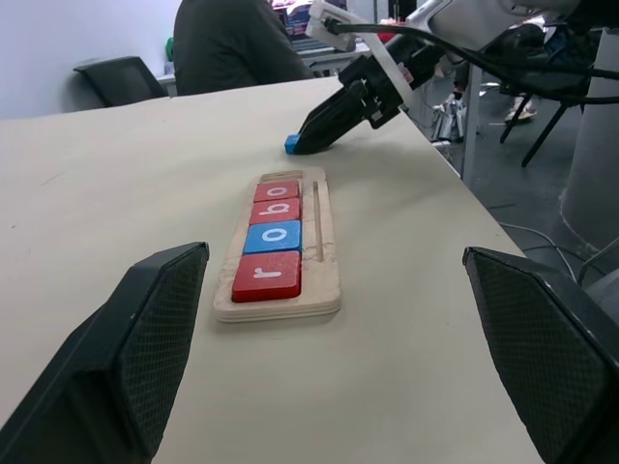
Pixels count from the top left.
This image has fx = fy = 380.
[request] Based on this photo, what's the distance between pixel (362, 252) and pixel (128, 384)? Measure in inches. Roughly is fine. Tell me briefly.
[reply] 7 in or so.
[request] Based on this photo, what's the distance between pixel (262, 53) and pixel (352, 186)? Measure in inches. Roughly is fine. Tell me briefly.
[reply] 31 in or so.
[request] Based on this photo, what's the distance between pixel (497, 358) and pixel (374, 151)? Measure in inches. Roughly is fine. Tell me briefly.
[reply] 11 in or so.
